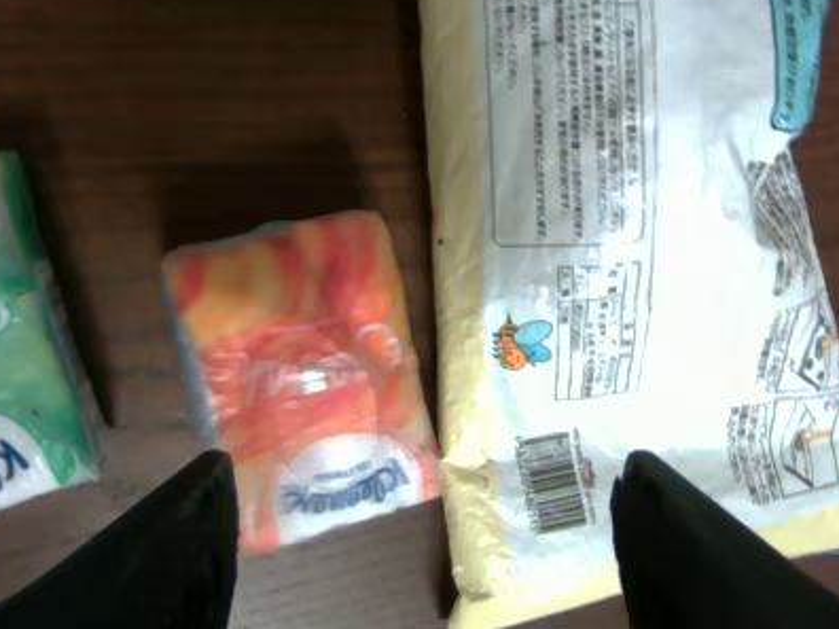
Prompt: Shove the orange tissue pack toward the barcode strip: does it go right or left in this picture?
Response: right

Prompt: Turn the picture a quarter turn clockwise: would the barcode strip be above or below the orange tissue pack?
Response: below

